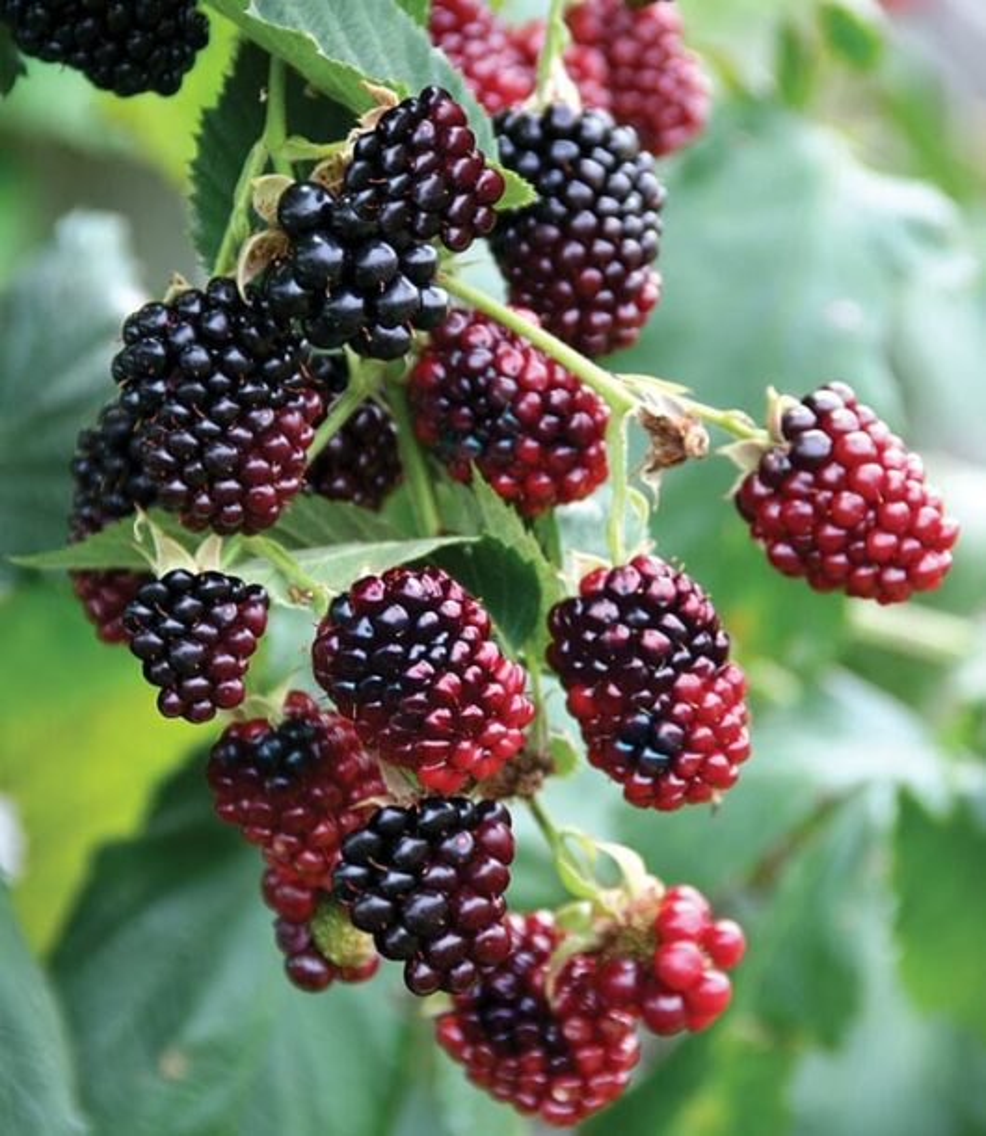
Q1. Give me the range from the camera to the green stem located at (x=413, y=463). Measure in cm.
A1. Roughly 35.4 cm from the viewpoint.

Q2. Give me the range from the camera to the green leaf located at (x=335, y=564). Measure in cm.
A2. Roughly 33.0 cm from the viewpoint.

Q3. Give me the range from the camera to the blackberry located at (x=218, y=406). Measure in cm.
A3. Roughly 31.8 cm from the viewpoint.

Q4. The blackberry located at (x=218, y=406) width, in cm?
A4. It's about 1.9 cm across.

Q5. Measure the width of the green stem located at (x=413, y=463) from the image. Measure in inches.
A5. 0.1 in

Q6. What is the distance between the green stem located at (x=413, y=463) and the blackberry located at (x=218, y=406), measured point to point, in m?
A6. My estimate is 0.041 m.

